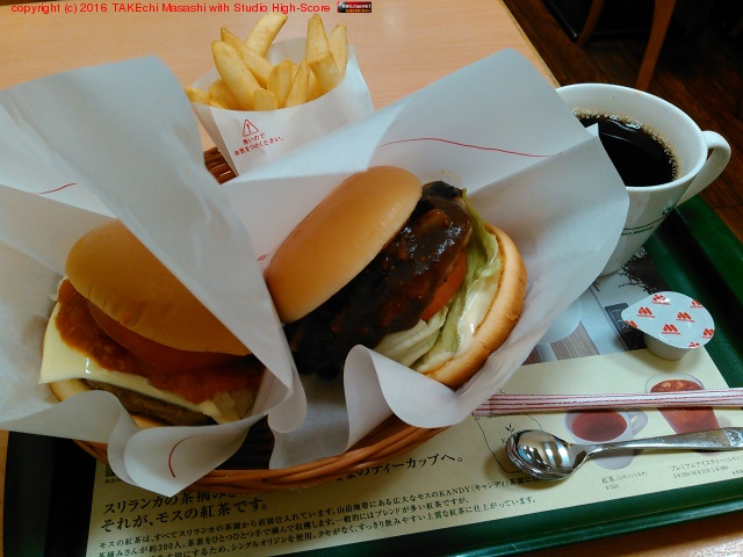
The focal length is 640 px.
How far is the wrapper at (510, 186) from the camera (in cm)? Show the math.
Edges: (516, 52), (272, 465)
Actual size ≈ 22.4 cm
Size in pixels = √((516 − 272)² + (465 − 52)²) = 480 px
Distance from the camera = focal length × actual size ÷ size in pixels = 640 × 22.4 ÷ 480 = 29.9 cm
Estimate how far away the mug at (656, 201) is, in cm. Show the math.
Edges: (604, 83), (604, 275)
Actual size ≈ 10.7 cm
Size in pixels = 275 − 83 = 192 px
Distance from the camera = focal length × actual size ÷ size in pixels = 640 × 10.7 ÷ 192 = 35.7 cm
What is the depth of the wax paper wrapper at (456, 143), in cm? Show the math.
Edges: (521, 56), (272, 465)
Actual size ≈ 22.4 cm
Size in pixels = √((521 − 272)² + (465 − 56)²) = 479 px
Distance from the camera = focal length × actual size ÷ size in pixels = 640 × 22.4 ÷ 479 = 29.9 cm
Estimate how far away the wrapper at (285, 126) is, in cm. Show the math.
Edges: (203, 128), (356, 57)
Actual size ≈ 9.5 cm
Size in pixels = √((356 − 203)² + (128 − 57)²) = 169 px
Distance from the camera = focal length × actual size ÷ size in pixels = 640 × 9.5 ÷ 169 = 36.0 cm
